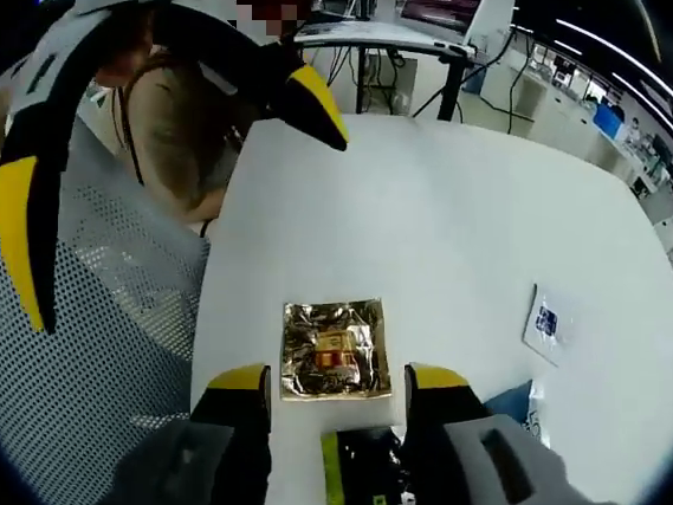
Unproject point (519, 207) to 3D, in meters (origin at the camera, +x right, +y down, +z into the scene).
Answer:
(0.207, -0.052, 0.223)

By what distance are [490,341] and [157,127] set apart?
446 millimetres

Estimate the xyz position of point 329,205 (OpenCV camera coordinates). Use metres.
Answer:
(-0.006, -0.041, 0.212)

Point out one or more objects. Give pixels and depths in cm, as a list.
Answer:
- white round desk [472, 233]: 19.8 cm

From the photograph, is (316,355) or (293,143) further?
(293,143)

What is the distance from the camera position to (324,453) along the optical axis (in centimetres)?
10.4

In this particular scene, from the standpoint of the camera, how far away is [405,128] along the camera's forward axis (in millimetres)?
305

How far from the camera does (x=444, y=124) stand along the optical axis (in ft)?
1.071

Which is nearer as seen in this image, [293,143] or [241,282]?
[241,282]

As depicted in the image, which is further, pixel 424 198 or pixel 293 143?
pixel 293 143

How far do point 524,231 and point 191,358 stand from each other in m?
0.317

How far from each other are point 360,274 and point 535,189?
0.914 feet

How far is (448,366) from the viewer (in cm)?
13.4

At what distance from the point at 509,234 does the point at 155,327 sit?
30.6cm

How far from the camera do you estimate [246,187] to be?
22.7cm

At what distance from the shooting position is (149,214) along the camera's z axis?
0.468 feet

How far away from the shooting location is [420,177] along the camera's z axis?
0.784ft

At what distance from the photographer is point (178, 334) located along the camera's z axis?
144 millimetres
